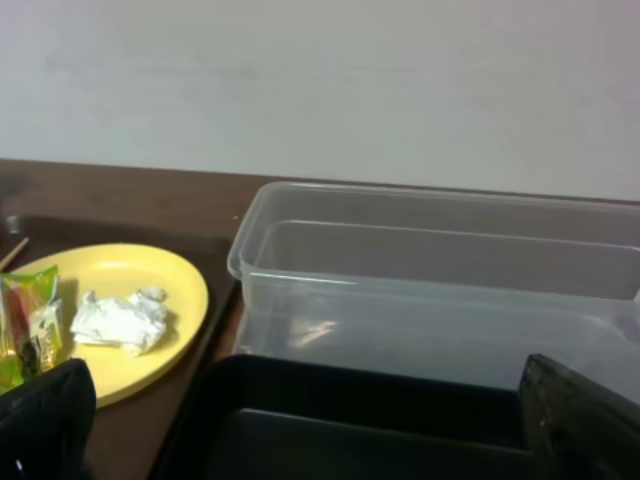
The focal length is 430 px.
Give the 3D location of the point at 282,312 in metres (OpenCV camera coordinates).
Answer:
(-0.023, 0.044, 0.260)

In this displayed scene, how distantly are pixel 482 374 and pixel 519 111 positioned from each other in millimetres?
406

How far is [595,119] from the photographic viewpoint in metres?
0.553

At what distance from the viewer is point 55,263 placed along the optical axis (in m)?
0.378

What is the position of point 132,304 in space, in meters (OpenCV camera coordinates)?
(-0.139, 0.048, 0.314)

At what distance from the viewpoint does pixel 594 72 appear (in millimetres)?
526

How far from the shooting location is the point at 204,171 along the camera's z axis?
62.5 centimetres

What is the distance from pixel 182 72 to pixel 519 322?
50.5 cm

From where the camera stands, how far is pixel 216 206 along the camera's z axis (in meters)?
0.535

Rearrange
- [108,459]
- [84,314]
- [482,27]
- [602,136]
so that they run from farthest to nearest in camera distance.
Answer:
1. [602,136]
2. [482,27]
3. [84,314]
4. [108,459]

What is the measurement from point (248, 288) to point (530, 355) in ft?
0.557

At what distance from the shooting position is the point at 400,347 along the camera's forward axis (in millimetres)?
263

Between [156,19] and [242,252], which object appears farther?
[156,19]

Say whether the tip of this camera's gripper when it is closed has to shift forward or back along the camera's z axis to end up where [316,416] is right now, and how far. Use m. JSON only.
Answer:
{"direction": "forward", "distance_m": 0.181}

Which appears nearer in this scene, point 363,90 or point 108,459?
point 108,459

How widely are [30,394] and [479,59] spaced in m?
0.570

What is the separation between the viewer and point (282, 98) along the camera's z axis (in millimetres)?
568

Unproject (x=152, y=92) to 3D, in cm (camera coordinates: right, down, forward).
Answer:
(-22.8, -20.1, 57.5)

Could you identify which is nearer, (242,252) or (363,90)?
(242,252)

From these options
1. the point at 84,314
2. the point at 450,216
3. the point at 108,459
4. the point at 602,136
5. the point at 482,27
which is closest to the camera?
the point at 108,459

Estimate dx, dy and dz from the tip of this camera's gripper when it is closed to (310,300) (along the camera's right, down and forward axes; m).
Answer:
(-0.001, 0.001, 0.157)

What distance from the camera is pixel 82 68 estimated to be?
56.6 cm

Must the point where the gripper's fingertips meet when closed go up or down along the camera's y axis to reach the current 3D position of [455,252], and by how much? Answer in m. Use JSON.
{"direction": "up", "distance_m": 0.024}

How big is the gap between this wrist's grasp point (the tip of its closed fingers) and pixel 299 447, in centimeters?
19.0

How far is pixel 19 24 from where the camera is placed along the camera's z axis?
0.544 meters

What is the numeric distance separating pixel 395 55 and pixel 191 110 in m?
0.278

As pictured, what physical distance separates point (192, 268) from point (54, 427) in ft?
1.004
